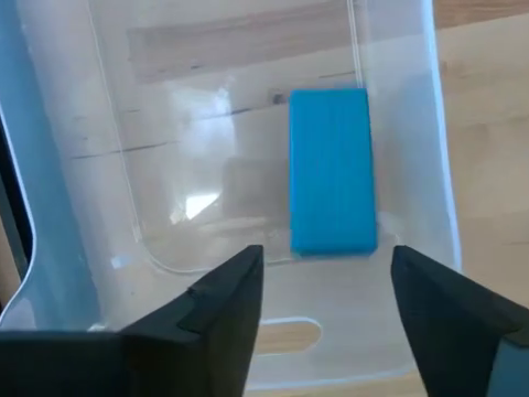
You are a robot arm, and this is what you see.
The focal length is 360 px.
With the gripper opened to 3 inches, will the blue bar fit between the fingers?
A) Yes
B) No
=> A
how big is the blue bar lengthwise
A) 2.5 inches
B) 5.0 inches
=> A
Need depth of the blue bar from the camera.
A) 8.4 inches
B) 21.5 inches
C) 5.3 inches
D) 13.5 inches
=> C
